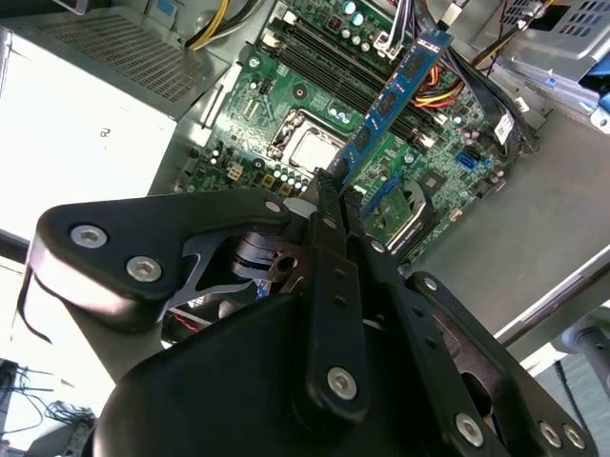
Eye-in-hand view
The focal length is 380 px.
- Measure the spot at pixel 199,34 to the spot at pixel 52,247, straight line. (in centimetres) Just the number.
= 25.5
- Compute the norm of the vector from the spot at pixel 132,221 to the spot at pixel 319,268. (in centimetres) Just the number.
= 4.4
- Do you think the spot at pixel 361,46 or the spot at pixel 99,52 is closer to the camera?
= spot at pixel 99,52
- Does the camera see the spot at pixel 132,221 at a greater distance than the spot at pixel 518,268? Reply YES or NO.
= NO
